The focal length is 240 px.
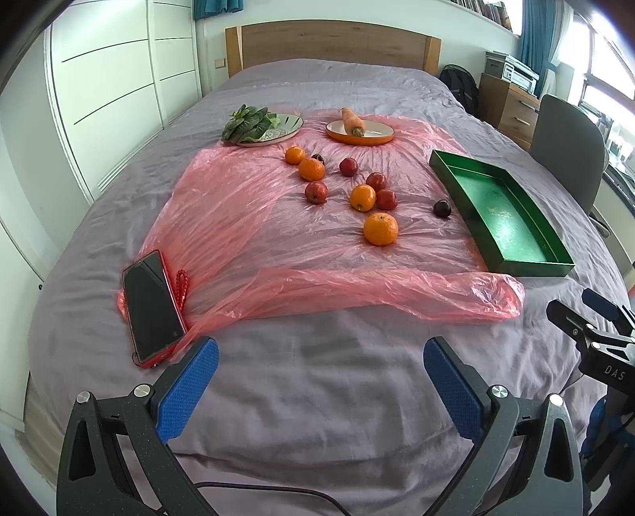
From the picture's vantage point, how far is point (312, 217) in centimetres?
32.2

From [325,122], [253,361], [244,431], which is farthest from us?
[325,122]

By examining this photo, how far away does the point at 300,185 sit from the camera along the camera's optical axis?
375mm

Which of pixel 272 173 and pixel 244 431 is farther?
pixel 272 173

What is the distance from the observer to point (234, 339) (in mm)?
224

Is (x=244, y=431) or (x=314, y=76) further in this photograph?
(x=314, y=76)

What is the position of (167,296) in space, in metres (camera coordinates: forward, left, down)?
(0.249, 0.179, 0.034)

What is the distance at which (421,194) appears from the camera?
35.8 cm

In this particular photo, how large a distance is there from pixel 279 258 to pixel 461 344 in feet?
0.724

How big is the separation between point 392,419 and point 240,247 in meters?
0.249

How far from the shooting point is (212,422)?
171mm

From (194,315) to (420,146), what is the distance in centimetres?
54.1

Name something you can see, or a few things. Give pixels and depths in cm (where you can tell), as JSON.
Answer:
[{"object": "bedspread", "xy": [317, 376], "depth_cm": 20.2}, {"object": "pink plastic sheet", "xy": [246, 222], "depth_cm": 31.4}, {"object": "oranges", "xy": [380, 229], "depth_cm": 28.9}, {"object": "windows", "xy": [603, 59]}]

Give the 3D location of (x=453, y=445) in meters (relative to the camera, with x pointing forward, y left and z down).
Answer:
(0.153, -0.123, 0.162)

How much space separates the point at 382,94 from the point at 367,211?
3.032ft

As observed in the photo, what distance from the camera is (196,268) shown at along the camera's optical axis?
275 millimetres

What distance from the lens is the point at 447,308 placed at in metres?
0.230

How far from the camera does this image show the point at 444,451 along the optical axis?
15.1 centimetres
